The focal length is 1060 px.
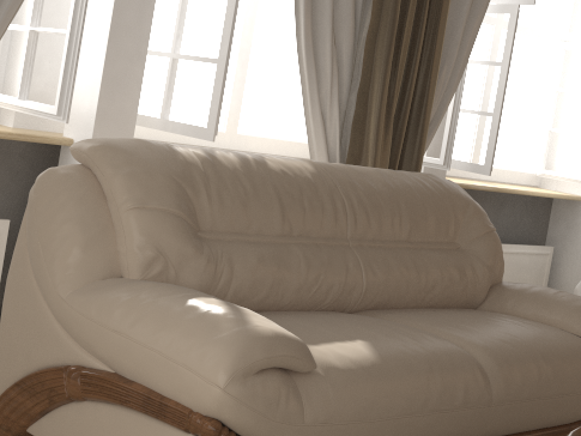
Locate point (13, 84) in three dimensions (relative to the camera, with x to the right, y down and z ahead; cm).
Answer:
(-113, -54, 424)

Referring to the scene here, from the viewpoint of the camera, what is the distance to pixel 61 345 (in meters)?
2.81

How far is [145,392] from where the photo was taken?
253 cm

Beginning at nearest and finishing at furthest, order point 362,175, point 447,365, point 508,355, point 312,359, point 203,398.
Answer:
point 203,398
point 312,359
point 447,365
point 508,355
point 362,175

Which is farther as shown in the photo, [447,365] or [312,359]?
[447,365]

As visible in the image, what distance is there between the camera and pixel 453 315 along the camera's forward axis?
3586mm

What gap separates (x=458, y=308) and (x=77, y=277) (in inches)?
62.5

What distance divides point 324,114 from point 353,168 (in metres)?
0.75

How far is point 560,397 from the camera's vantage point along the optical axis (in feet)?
11.1

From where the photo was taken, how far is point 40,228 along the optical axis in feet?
9.63

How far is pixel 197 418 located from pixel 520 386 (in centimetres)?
119

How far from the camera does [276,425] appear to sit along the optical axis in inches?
97.4

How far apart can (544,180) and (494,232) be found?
11.1ft

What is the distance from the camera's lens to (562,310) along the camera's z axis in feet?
12.5

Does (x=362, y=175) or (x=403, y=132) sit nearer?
(x=362, y=175)

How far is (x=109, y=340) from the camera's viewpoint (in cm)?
264

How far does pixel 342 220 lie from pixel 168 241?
30.8 inches

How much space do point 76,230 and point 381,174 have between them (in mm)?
1334

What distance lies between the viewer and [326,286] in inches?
131

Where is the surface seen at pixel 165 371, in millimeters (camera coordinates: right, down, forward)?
(-289, 354, 2483)

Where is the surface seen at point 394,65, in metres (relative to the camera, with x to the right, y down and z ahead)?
(0.45, -0.66, 4.58)

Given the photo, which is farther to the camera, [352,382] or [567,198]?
[567,198]

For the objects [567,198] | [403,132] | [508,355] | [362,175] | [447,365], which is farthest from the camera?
[567,198]
